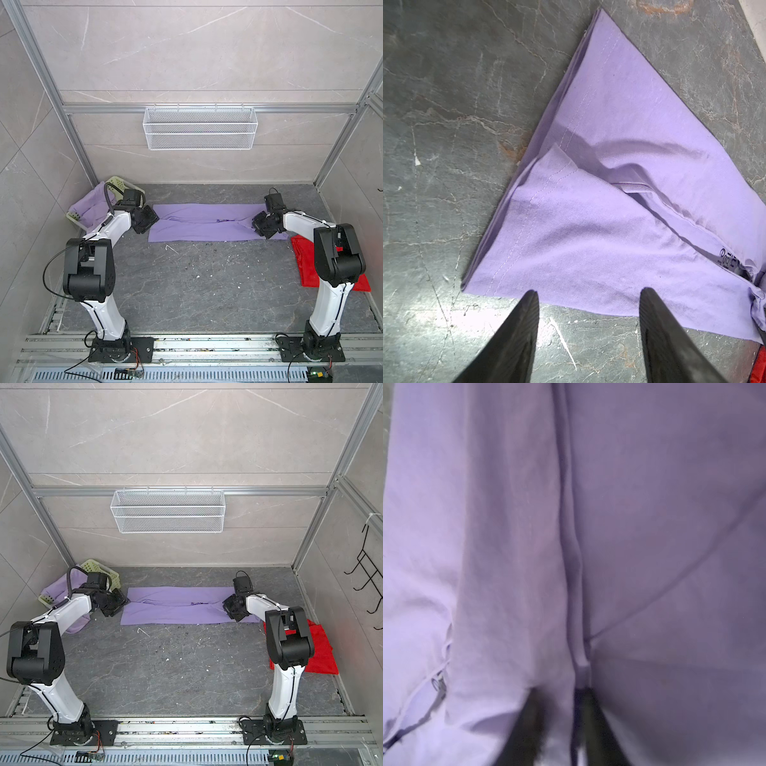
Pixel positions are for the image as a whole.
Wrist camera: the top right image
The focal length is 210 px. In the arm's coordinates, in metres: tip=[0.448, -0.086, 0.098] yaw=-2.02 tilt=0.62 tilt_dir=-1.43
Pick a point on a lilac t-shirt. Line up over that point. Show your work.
Lilac t-shirt: at (615, 232)
Going straight down, the gripper lands at: (535, 243)
Gap right in the image ≈ 0.071 m
Gap up in the image ≈ -0.005 m (measured in the arm's xy plane; from this camera angle, the point appears above the landing spot)
Image right, in the arm's axes = (cos(yaw), sin(yaw)) = (cos(-2.02), sin(-2.02)) = (-0.434, -0.901)
Image up, in the arm's axes = (-sin(yaw), cos(yaw)) = (0.901, -0.434)
Move = gap right · image right + gap up · image up = 0.071 · (-0.434, -0.901) + (-0.005) · (0.901, -0.434) = (-0.035, -0.062) m
Target = tip + move = (0.448, -0.086) + (-0.035, -0.062) = (0.413, -0.148) m
Distance to move = √((-0.035)² + (-0.062)²) = 0.071 m
Lined up before moving (within 0.02 m)? 0.071 ≥ 0.02, so no
